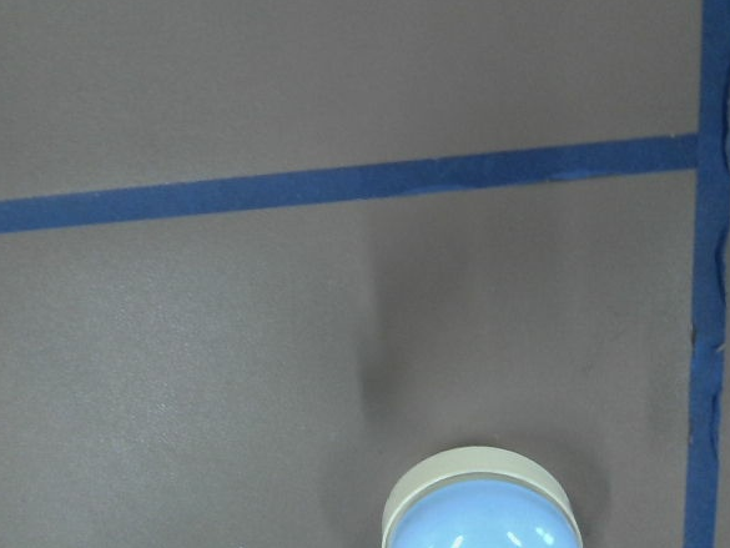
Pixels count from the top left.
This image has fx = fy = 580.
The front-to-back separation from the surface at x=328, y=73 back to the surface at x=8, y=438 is 3.8 centimetres.
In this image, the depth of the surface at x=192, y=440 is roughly 20.1 centimetres.
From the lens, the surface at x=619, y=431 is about 19.0 centimetres away.
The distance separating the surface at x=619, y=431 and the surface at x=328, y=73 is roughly 14.6 centimetres.
